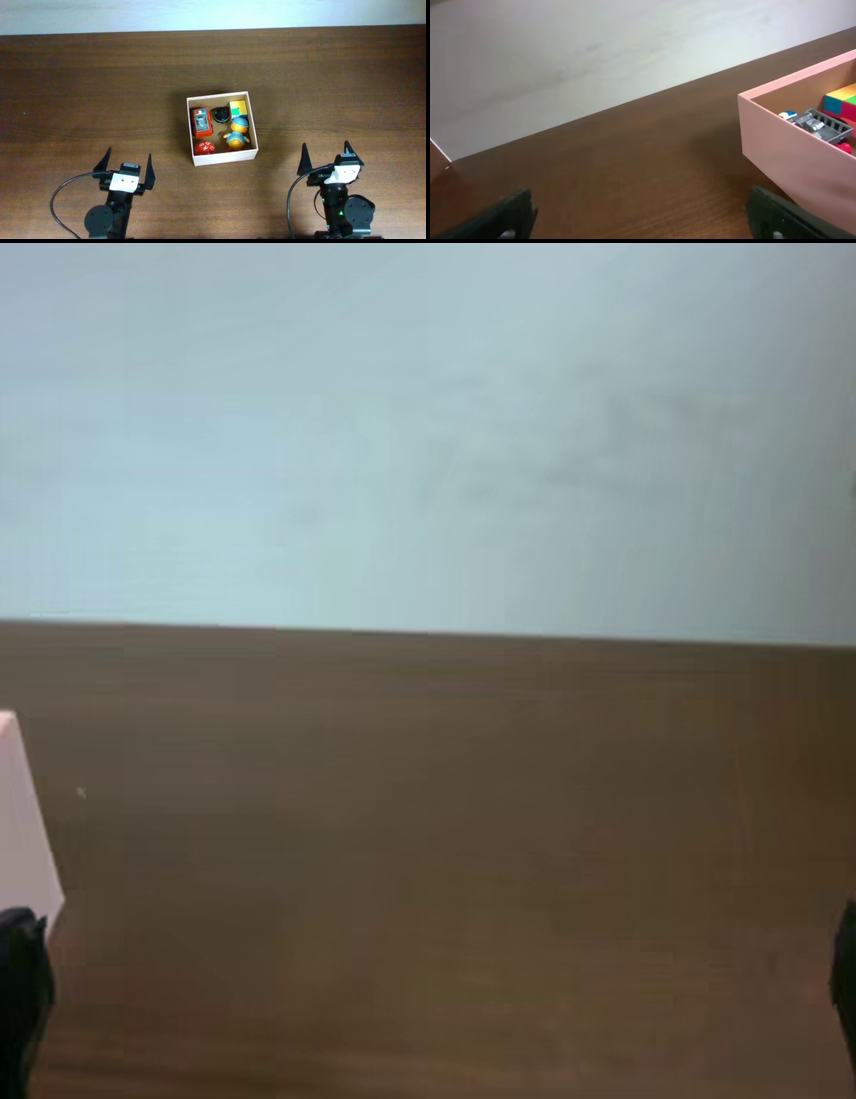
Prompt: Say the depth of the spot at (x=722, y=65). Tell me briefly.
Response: About 612 millimeters from the camera.

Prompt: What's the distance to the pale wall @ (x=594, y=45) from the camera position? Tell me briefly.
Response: Somewhere near 547 millimeters.

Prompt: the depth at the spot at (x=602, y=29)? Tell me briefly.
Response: Close to 533 millimeters.

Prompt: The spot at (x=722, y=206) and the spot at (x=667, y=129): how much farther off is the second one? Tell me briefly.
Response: Just about 183 millimeters.

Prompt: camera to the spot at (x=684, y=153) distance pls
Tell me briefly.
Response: Roughly 372 millimeters.

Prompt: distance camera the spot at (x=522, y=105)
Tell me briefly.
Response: Maybe 592 millimeters.

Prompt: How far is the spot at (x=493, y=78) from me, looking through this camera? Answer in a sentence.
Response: That's 553 millimeters.

